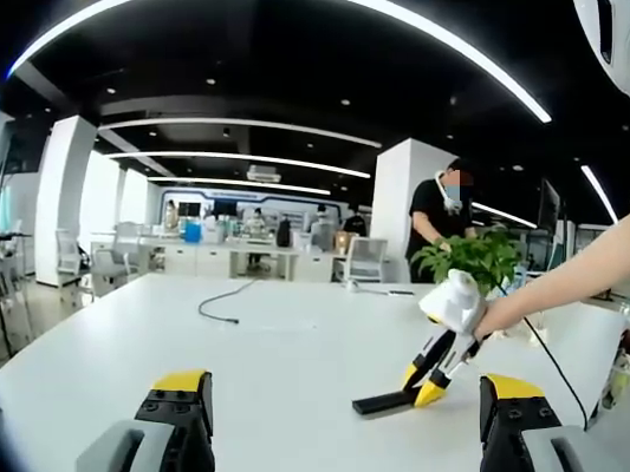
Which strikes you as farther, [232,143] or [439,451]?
[232,143]

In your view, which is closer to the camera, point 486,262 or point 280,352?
point 280,352

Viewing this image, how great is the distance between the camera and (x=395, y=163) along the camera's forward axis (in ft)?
11.486

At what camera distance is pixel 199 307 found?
675 mm

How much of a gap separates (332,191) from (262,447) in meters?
4.939

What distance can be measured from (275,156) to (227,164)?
3.547ft

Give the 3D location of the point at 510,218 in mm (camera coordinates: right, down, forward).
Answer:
(3864, -423, 3894)

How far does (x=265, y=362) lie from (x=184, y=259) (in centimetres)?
239.3

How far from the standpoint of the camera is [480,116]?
219.4cm

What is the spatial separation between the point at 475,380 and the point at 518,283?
42.4cm

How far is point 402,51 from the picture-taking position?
1.641 metres

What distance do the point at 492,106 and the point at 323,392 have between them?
2.988 metres

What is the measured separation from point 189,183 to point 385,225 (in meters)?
4.305

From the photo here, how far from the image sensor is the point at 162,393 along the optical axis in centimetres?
7.1

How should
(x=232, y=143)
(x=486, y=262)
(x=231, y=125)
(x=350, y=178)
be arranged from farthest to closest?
(x=350, y=178), (x=232, y=143), (x=231, y=125), (x=486, y=262)

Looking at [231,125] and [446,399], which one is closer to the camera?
[446,399]

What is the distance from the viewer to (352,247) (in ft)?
9.017

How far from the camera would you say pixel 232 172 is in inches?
200.94

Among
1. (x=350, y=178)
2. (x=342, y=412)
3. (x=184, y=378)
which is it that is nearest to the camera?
(x=184, y=378)

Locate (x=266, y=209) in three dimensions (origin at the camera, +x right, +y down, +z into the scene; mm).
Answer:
(-964, -527, 4882)

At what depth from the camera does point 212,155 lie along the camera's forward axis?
444.5cm

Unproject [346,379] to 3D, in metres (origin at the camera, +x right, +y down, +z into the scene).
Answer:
(0.049, 0.247, 0.378)

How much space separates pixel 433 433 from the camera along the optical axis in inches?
8.73
